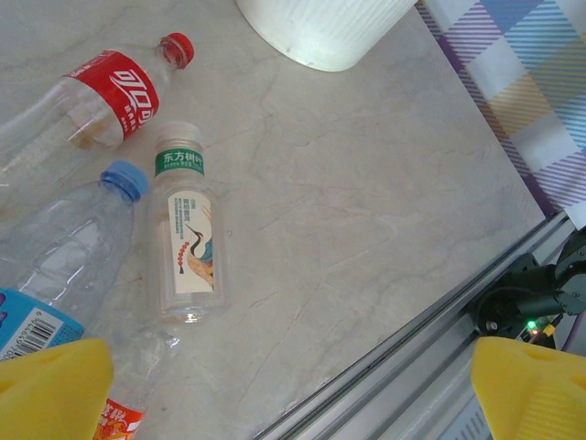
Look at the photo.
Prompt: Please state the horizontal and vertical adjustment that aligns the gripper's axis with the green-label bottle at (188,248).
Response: left by 7 centimetres and down by 5 centimetres

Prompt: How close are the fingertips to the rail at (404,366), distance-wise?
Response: 33 centimetres

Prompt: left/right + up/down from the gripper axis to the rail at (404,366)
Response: right by 12 centimetres and down by 23 centimetres

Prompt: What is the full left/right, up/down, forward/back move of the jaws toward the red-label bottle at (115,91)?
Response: left by 13 centimetres, up by 4 centimetres and forward by 22 centimetres

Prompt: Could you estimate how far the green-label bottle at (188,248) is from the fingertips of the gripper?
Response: 17 centimetres

